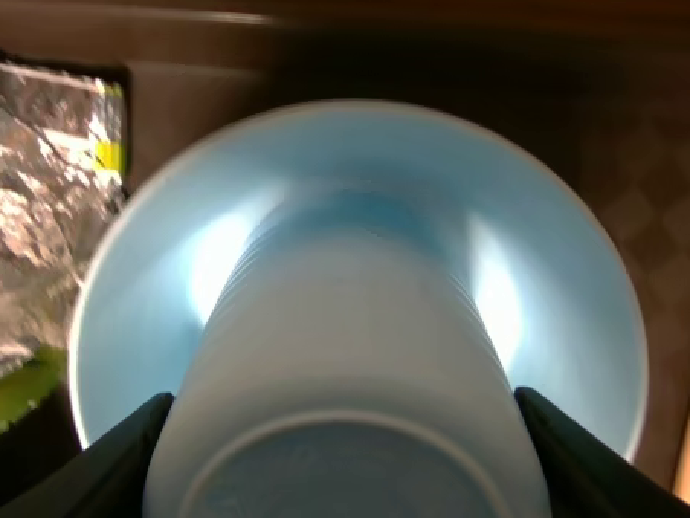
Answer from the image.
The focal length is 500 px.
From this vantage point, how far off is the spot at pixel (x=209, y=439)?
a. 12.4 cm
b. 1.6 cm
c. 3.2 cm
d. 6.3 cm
d
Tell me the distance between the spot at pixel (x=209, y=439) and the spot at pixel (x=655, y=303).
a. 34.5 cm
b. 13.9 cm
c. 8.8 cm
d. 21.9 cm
b
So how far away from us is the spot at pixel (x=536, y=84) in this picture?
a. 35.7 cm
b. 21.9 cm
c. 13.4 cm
c
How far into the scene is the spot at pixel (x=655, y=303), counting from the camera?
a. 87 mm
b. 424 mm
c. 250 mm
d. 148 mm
d
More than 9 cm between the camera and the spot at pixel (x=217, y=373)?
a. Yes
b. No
b
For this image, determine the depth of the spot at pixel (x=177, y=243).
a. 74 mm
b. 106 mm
b
